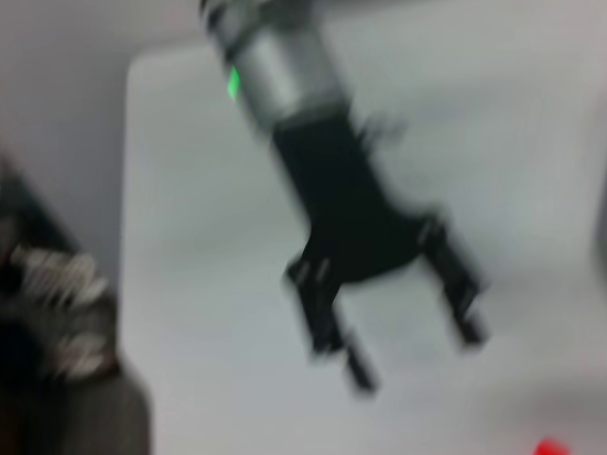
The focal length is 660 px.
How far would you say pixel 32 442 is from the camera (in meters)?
1.296

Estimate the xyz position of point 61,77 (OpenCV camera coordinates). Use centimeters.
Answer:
(-27.0, -16.7, 75.2)

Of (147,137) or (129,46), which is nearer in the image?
(147,137)

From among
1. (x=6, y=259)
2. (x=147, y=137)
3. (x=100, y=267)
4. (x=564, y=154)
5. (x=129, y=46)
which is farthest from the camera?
(x=6, y=259)

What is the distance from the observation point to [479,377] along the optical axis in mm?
423

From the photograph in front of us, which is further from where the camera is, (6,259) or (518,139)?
(6,259)

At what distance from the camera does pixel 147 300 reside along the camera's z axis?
20.04 inches

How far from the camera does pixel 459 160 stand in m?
0.549

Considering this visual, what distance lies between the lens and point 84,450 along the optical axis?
4.177 ft

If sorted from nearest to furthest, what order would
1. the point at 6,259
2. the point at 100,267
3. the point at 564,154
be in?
the point at 564,154
the point at 100,267
the point at 6,259

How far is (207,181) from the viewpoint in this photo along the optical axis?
583mm

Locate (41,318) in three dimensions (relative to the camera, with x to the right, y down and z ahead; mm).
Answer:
(-558, 195, 1440)

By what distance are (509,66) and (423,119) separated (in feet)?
0.340

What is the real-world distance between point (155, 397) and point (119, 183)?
0.496 metres

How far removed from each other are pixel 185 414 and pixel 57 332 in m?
1.065

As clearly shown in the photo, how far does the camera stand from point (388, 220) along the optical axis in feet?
1.094

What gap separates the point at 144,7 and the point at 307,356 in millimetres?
427

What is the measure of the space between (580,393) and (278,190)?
278 millimetres

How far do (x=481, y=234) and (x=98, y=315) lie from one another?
110.0 cm

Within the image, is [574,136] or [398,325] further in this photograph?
[574,136]

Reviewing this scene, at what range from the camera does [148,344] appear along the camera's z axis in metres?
0.484

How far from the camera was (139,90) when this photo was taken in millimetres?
687

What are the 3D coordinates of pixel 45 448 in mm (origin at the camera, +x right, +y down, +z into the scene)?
(-488, 420, 1285)
